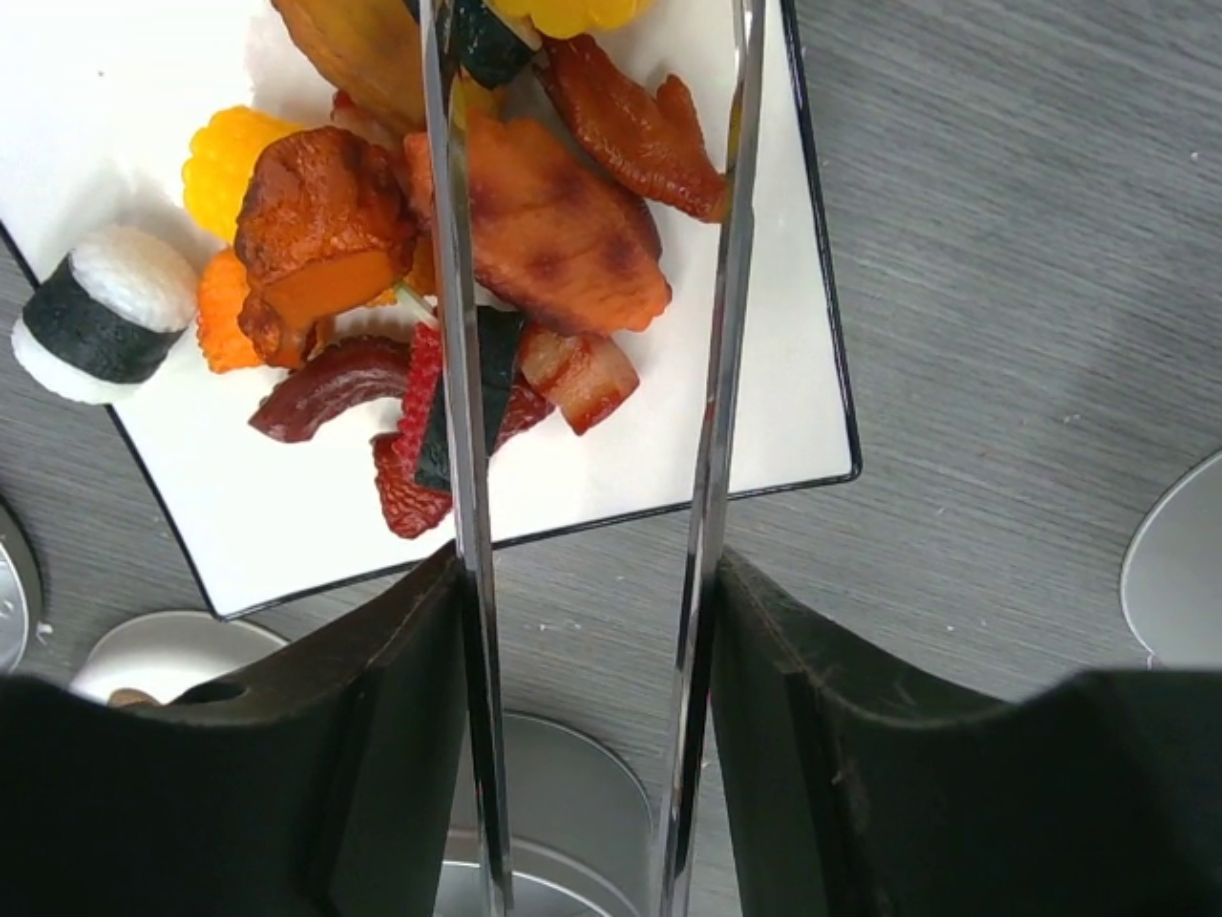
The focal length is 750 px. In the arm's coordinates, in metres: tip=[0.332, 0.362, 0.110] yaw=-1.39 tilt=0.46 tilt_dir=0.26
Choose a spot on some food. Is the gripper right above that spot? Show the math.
Food: at (100, 325)
Where the gripper would land: (603, 417)
Gap right in the image ~ -0.125 m
Gap up in the image ~ 0.034 m
Image right, in the arm's axes = (cos(yaw), sin(yaw)) = (cos(-1.39), sin(-1.39)) = (0.180, -0.984)
Image up, in the arm's axes = (-sin(yaw), cos(yaw)) = (0.984, 0.180)
Move = gap right * image right + gap up * image up = -0.125 * (0.180, -0.984) + 0.034 * (0.984, 0.180) = (0.011, 0.129) m
New position = tip + move = (0.332, 0.362) + (0.011, 0.129) = (0.343, 0.491) m
Length of the move = sqrt(0.011**2 + 0.129**2) = 0.129 m
Lined up (within 0.02 m)? 0.129 >= 0.02, so no
